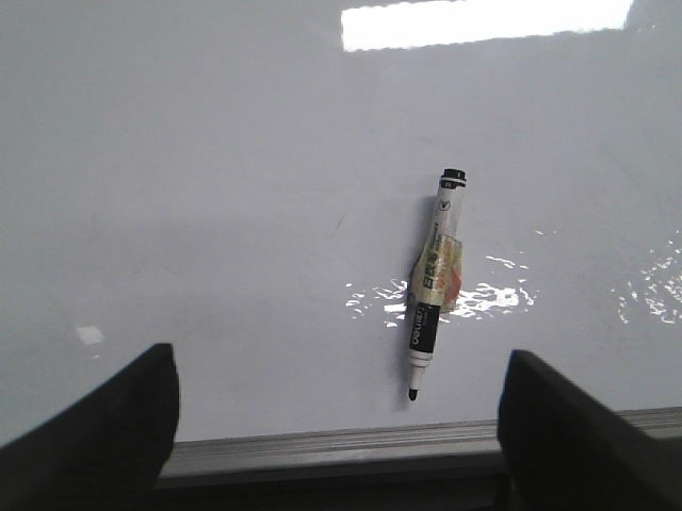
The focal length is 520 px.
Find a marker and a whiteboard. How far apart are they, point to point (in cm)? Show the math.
Marker: pixel (432, 277), depth ≈ 30.2 cm
Whiteboard: pixel (218, 176), depth ≈ 32.5 cm
Gap across the image ≈ 14.1 cm
Depth gap = 32.5 - 30.2 = 2.3 cm
Total distance = sqrt(gap across the image^2 + depth gap^2) = sqrt(14.1^2 + 2.3^2) = 14.3 cm
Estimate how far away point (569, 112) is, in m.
0.339
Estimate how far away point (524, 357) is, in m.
0.110
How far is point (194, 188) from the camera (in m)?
0.324
